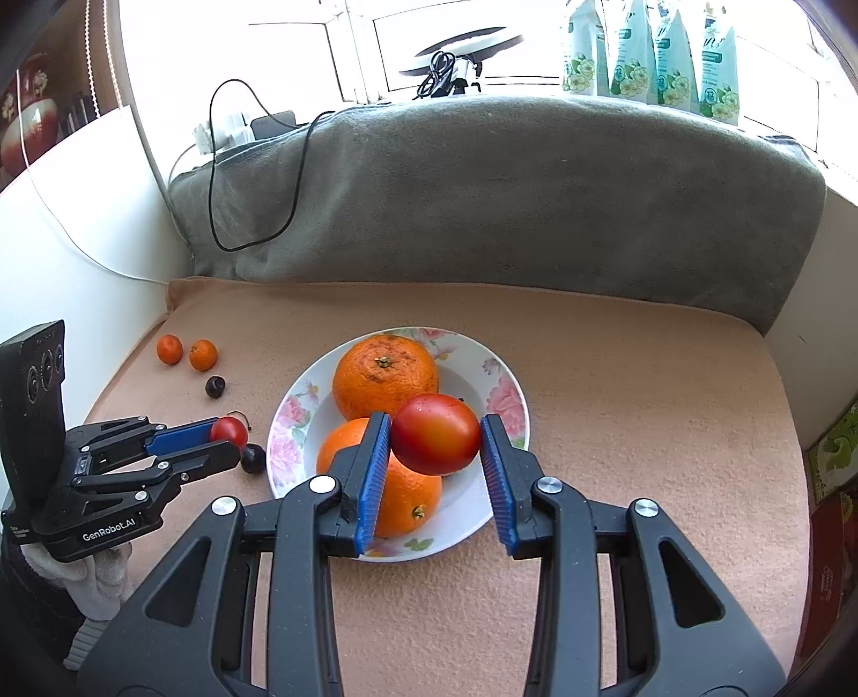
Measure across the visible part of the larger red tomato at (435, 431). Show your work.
True size: about 3.0 cm
Edges: (435, 393), (435, 474)
Apparent size = 474 - 393 = 81 px
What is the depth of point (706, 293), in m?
0.230
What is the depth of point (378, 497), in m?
0.088
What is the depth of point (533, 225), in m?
0.252
